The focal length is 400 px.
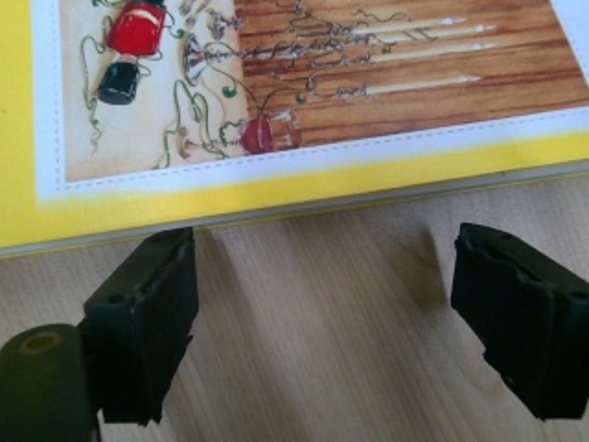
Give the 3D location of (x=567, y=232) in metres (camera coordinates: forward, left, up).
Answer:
(0.112, -0.076, -0.003)

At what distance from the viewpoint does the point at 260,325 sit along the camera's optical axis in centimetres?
10.6

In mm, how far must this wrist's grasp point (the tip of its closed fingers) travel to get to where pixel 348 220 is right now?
11

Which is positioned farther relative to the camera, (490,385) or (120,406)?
(490,385)

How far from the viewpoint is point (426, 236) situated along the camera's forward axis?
109mm

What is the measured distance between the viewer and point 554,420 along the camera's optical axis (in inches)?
3.87

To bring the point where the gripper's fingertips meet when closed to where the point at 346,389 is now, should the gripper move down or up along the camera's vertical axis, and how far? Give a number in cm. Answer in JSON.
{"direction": "down", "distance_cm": 3.9}

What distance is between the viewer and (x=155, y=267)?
70 millimetres

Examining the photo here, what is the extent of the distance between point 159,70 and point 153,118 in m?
0.013

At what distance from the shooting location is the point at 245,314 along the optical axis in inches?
4.16

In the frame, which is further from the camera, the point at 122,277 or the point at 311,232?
the point at 311,232

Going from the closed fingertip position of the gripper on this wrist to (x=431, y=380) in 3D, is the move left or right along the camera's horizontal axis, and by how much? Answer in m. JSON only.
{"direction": "right", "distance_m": 0.030}

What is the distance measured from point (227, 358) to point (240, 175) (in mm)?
48

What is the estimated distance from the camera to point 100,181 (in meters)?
0.097

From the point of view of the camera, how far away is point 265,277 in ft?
0.349

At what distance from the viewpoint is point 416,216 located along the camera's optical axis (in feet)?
0.358

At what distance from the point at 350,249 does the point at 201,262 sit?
0.040 metres

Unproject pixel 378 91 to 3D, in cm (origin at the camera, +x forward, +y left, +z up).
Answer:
(9.9, -2.1, 3.2)

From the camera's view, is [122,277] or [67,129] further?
[67,129]

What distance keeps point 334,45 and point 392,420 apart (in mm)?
100

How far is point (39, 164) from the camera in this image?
97 millimetres

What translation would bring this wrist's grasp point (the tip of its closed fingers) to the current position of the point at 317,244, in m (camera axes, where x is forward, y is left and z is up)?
(-0.005, 0.001, 0.000)

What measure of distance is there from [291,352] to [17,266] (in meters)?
0.076

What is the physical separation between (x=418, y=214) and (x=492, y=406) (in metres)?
0.056

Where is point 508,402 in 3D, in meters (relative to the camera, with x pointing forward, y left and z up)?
(0.109, -0.059, -0.050)
